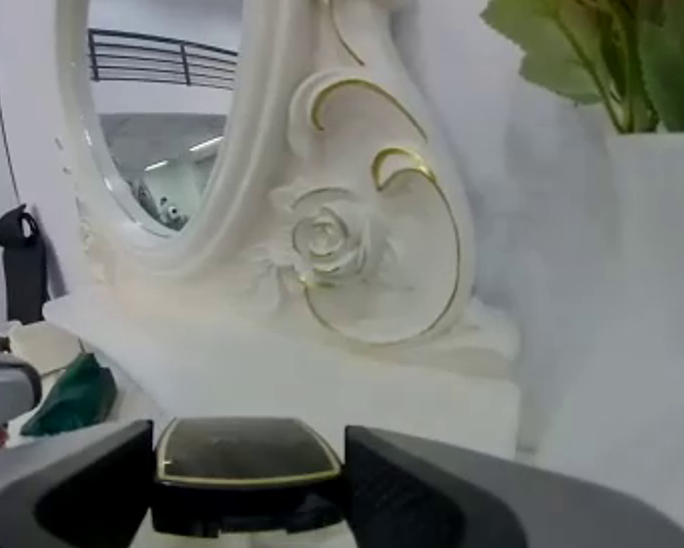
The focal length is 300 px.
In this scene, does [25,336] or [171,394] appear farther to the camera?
[25,336]

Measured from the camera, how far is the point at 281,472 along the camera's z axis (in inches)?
3.28

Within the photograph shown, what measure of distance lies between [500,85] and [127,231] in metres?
0.458

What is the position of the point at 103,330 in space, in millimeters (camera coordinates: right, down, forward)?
(-307, 77, 309)

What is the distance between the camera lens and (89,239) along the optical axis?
1.381 ft

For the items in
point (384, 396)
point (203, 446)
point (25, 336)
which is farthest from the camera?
point (25, 336)

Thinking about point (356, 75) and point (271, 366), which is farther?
point (271, 366)

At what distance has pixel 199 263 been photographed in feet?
0.934

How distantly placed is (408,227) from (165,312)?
326 millimetres

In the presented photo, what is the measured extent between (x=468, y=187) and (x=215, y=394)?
0.229 meters

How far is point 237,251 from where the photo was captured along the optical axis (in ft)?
0.875

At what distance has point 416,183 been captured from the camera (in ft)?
0.579

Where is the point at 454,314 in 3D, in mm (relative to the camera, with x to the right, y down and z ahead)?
(71, 25, 194)

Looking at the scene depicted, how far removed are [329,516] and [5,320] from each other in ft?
5.606

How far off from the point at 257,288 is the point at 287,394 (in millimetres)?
110

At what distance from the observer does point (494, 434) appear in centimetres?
16.0

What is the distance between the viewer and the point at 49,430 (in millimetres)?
173

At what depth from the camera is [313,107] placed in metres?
0.179

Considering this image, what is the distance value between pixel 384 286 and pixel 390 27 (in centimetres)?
17.1

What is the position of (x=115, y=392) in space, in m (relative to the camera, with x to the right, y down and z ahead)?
(-0.287, 0.161, 0.304)

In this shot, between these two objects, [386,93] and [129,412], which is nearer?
[386,93]

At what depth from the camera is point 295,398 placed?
198 millimetres

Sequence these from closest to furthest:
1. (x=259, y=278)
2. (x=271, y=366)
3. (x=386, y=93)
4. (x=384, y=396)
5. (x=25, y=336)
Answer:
(x=386, y=93)
(x=384, y=396)
(x=271, y=366)
(x=259, y=278)
(x=25, y=336)
